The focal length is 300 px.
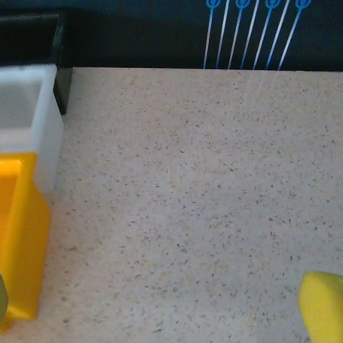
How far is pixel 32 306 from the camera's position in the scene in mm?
218

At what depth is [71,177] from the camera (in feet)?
1.02

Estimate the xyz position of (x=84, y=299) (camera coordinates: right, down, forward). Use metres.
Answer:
(-0.072, 0.106, 0.236)

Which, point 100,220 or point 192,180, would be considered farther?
point 192,180

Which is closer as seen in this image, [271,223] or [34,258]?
[34,258]

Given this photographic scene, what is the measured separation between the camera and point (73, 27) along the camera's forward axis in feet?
1.32

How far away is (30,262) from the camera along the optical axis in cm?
21.5

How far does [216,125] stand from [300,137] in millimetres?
97

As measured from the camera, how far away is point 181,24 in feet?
1.32

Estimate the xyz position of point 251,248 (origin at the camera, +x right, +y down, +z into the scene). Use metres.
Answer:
(0.072, 0.070, 0.271)

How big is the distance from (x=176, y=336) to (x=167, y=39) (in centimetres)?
36.8

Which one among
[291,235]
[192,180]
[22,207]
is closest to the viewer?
[22,207]

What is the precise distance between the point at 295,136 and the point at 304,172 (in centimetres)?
5.5

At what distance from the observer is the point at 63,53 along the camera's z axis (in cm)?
34.7

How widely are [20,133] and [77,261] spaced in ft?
0.60

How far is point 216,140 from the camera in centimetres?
35.0

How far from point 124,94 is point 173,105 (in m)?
0.07

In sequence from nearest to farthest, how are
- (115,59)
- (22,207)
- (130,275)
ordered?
(22,207)
(130,275)
(115,59)

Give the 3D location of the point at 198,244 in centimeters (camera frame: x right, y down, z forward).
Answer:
(2.4, 6.7, 27.1)

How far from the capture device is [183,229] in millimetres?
280

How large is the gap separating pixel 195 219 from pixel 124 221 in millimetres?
67

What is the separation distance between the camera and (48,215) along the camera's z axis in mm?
269

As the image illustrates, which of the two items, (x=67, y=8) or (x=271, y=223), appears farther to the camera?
(x=67, y=8)
